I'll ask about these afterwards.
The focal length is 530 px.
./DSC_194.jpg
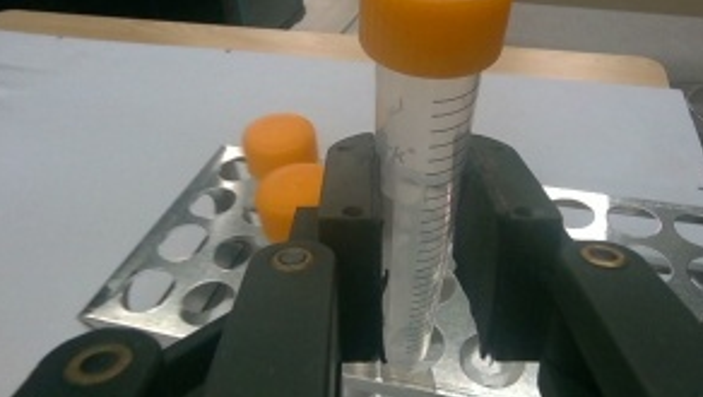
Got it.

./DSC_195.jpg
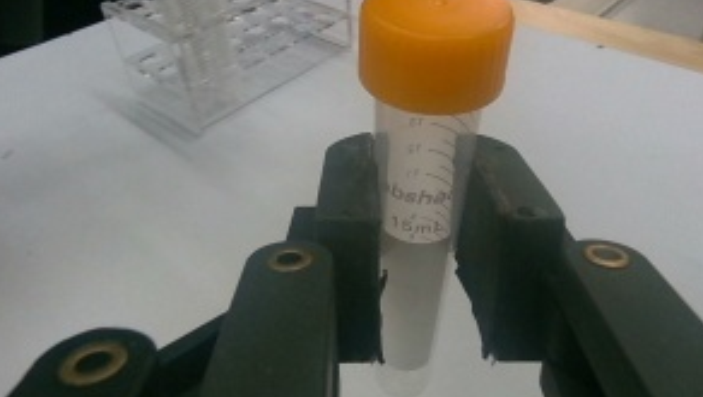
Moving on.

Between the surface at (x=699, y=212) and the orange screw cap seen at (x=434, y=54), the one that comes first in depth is the orange screw cap seen at (x=434, y=54).
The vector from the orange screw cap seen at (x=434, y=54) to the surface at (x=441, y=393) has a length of 7.0 inches.
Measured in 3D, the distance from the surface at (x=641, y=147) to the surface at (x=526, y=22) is 8.8 inches.
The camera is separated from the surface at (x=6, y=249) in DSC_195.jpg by 11.4 inches.
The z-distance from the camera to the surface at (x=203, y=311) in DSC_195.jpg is 9.8 inches.
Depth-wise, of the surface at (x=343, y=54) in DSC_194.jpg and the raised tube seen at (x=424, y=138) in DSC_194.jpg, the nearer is the raised tube seen at (x=424, y=138) in DSC_194.jpg.
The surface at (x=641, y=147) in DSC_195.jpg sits 12.3 inches from the camera.
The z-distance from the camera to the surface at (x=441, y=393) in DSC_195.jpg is 8.2 inches.
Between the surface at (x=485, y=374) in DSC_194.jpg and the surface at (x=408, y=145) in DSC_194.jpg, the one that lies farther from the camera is the surface at (x=485, y=374) in DSC_194.jpg.
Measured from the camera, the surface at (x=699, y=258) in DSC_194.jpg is 6.8 inches away.
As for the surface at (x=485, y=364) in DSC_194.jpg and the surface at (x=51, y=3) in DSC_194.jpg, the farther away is the surface at (x=51, y=3) in DSC_194.jpg.
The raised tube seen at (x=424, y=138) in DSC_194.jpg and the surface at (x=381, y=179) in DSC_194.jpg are 0.5 inches apart.
